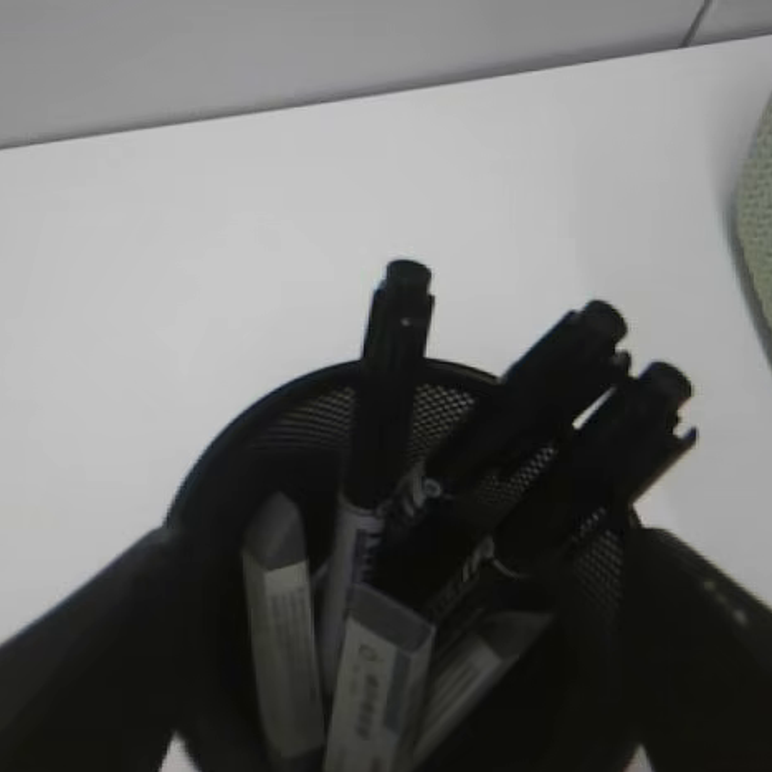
Seen from the wrist camera, the pen holder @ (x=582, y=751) is offset from the fingertips by 0.029 m to the right.
You point straight at the black pen @ (x=399, y=318) after moving 0.000 m to the left and 0.034 m up.
Viewed through the wrist-mounted camera, the pen holder is displaced vertically from the gripper's boresight by 0.030 m down.
The axial distance from the jaws to the black pen @ (x=399, y=318) is 0.022 m.
